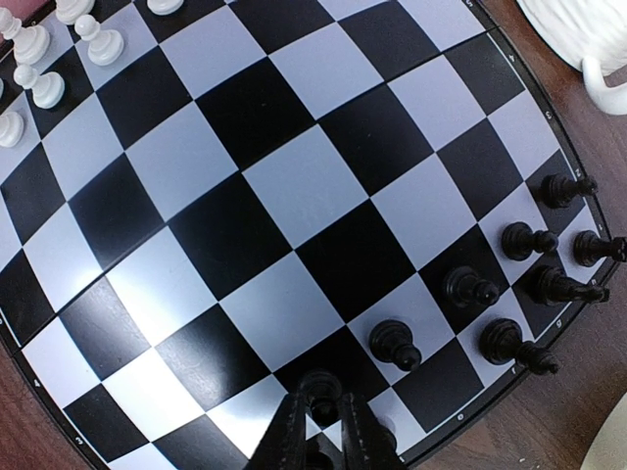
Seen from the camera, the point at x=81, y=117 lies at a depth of 10.3 cm.
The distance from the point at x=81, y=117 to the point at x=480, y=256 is 16.6 cm.
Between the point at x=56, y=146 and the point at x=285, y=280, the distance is 10.7 cm.
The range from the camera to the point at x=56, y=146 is 10.1 cm.
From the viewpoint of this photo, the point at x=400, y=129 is 11.5 cm away.
